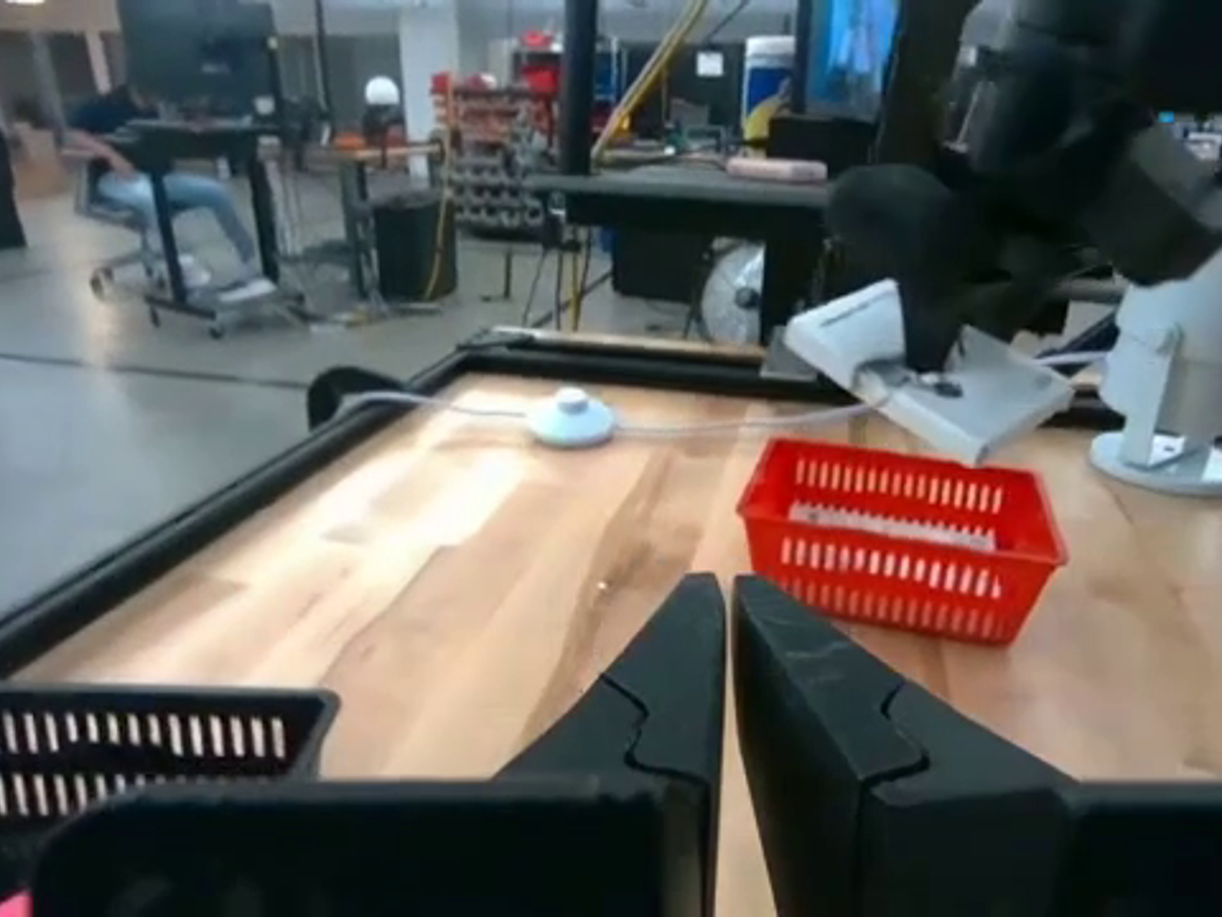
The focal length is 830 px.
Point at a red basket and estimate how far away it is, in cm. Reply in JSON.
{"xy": [917, 584], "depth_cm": 41.3}
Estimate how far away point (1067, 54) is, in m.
0.30
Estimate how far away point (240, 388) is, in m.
2.80
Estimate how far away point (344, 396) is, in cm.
68.7
